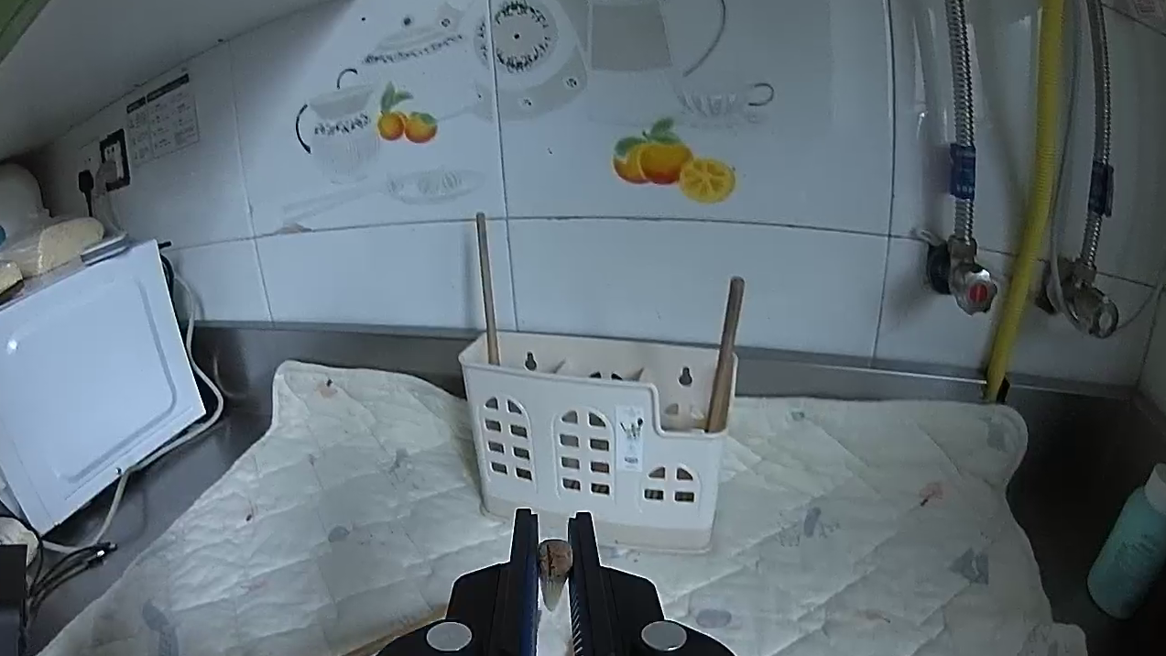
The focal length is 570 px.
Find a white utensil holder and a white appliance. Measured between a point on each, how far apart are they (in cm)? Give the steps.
White utensil holder: pixel (594, 427), depth ≈ 38.3 cm
White appliance: pixel (70, 381), depth ≈ 45.4 cm
Gap in the image plane ≈ 55.2 cm
Depth gap = 45.4 - 38.3 = 7.1 cm
Straight-line distance = √(gap in the image plane² + depth gap²) = √(55.2² + 7.1²) = 55.7 cm
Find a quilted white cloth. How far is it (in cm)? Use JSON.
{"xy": [869, 542], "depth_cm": 38.8}
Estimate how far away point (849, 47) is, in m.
0.329
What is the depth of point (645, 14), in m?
0.371
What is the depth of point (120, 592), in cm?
37.0
